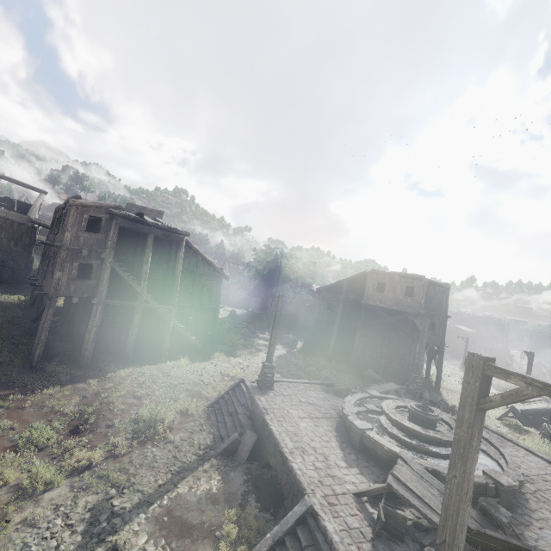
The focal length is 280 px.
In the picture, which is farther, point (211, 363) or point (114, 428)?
point (211, 363)

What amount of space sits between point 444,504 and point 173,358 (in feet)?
61.7

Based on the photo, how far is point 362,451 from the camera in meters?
9.83

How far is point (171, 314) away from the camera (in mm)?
19906

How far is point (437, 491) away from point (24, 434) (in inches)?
561

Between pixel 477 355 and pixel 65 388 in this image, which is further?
pixel 65 388

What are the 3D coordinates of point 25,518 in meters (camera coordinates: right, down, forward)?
(-6.24, 6.07, 6.88)

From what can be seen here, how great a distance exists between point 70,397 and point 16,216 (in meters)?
19.7

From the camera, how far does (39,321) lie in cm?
1862

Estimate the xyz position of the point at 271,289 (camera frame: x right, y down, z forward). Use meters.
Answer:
(-0.51, 1.87, 36.25)

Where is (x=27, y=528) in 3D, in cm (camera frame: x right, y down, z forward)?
(-600, 611, 666)

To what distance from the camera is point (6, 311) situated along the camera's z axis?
19906 millimetres

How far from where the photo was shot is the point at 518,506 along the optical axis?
8.41 metres

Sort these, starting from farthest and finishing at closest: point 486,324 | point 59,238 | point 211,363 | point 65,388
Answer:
point 486,324, point 211,363, point 59,238, point 65,388

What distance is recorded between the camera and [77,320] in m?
19.2

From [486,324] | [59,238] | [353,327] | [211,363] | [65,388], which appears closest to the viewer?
[65,388]

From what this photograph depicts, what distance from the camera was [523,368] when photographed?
62844 mm

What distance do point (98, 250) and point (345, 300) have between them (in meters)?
23.2

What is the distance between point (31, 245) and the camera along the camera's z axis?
24.7 meters

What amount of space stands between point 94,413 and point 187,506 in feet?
22.8

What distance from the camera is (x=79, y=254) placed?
632 inches

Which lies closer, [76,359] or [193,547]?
[193,547]

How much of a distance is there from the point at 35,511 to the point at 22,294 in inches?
889
